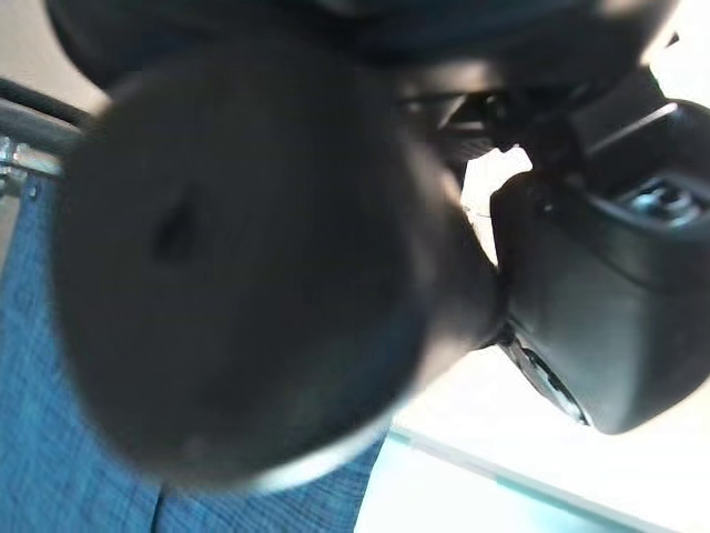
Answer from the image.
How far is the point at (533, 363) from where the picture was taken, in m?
It's about 0.093 m away.
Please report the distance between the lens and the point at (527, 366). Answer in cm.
About 9.2 cm.
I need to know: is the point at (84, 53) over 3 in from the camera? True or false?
false
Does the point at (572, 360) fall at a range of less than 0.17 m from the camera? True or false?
true
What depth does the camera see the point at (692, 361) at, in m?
It's roughly 0.065 m from the lens.
